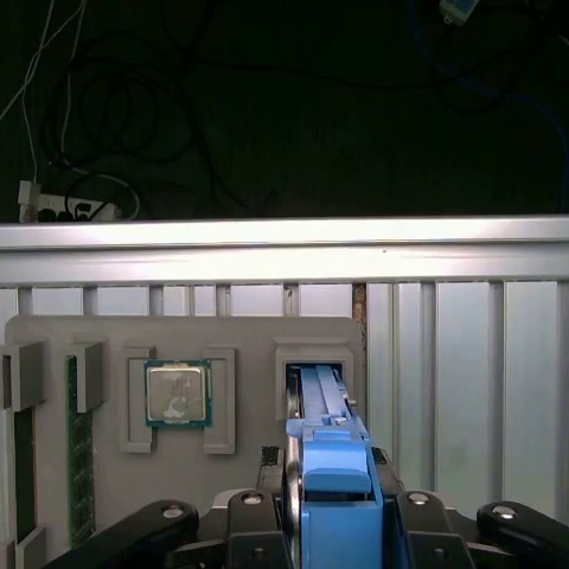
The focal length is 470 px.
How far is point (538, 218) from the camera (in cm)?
27.0
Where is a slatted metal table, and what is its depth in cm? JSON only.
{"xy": [504, 392], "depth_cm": 27.6}
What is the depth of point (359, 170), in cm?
110.4
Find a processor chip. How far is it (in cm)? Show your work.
Pixel: (178, 392)
Opposite edges: (145, 392), (211, 392)
Apparent size = 211 - 145 = 66 px
Actual size: about 3.7 cm
Depth = focal length * actual size / apparent size = 470 * 3.7 / 66 = 26.3 cm
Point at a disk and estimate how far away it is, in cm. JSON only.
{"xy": [332, 475], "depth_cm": 11.4}
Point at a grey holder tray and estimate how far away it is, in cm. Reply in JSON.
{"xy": [249, 338], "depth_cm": 26.8}
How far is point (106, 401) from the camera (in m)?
0.269
